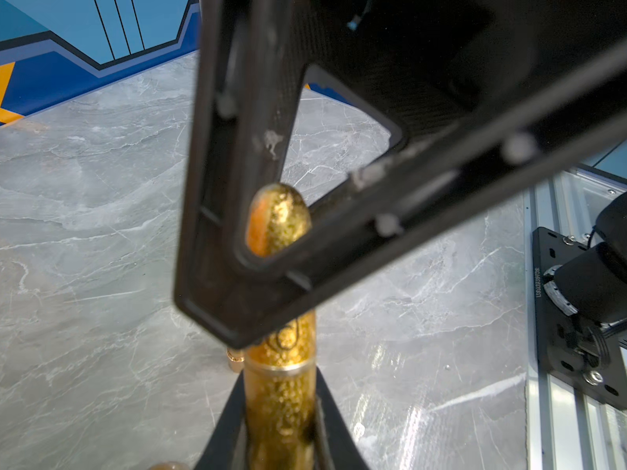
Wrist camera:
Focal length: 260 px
Of point (118, 271) and point (103, 51), the one farther from the camera is point (103, 51).
The estimated depth of point (28, 32) from the camera is 343 millimetres.
Measured in 3D, the distance from point (129, 89) to point (118, 271) is 374 millimetres.
